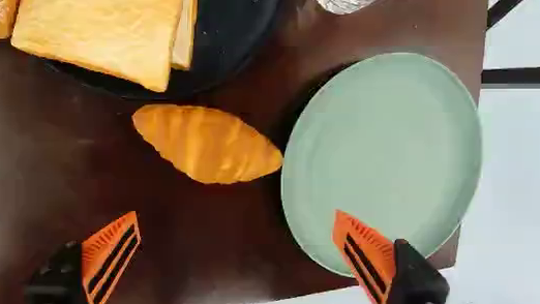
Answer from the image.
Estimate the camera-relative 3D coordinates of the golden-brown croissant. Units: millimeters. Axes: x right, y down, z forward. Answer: (-23, -10, 207)
